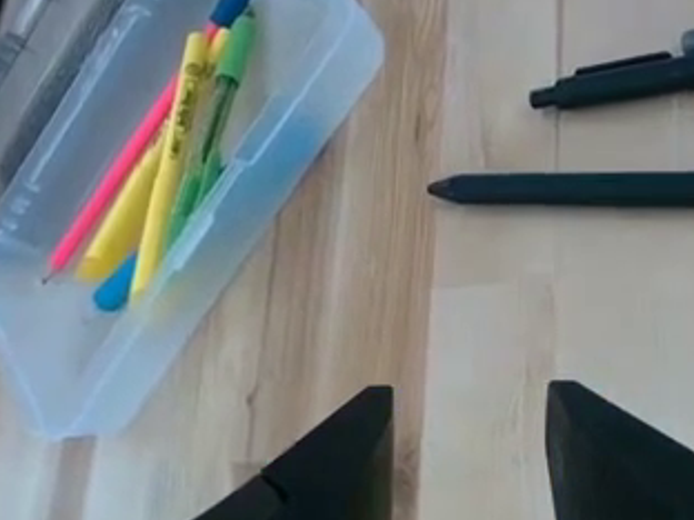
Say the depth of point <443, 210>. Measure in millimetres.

Roughly 245 millimetres.

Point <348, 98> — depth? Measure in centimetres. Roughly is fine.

28 centimetres.

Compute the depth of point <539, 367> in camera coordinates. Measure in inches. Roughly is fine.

Approximately 8 inches.

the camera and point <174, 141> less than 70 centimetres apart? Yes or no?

Yes.

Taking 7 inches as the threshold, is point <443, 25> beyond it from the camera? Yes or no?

Yes.

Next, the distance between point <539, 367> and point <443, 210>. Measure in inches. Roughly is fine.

About 3 inches, straight-line.

